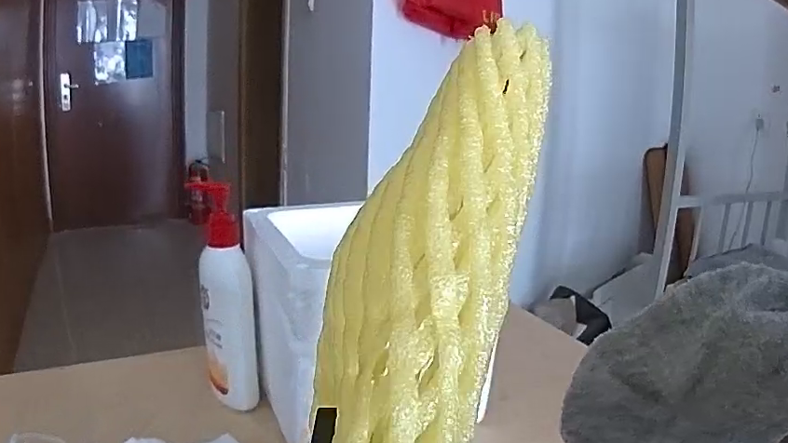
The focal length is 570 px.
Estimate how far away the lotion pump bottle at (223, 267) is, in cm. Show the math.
Physical span ≈ 19.3 cm
Edge pixels: (217, 183), (234, 408)
Span in the image = sqrt((234 - 217)^2 + (408 - 183)^2) = 226 px
Distance from the camera = focal length * physical span / span in the image = 570 * 19.3 / 226 = 48.7 cm
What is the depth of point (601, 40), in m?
1.96
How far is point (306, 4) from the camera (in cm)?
200.3
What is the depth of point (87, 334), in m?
2.23
